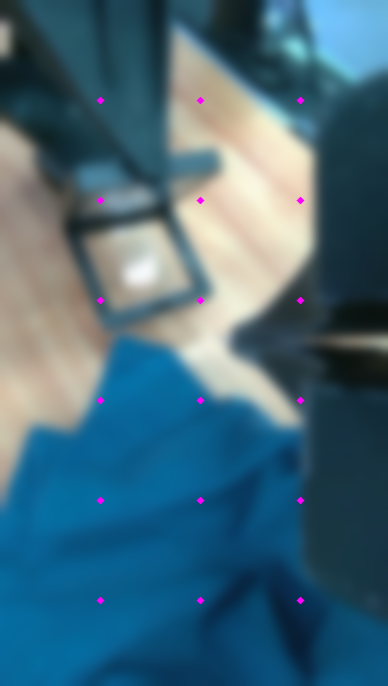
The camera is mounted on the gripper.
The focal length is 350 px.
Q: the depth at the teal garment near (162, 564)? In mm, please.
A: 170 mm.
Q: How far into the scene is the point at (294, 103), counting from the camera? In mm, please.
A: 370 mm.
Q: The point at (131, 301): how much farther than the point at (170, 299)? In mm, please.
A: 43 mm.
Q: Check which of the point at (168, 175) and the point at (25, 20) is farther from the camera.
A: The point at (168, 175).
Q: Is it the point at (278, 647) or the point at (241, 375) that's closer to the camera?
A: The point at (278, 647).
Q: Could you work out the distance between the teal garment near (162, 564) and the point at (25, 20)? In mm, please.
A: 225 mm.
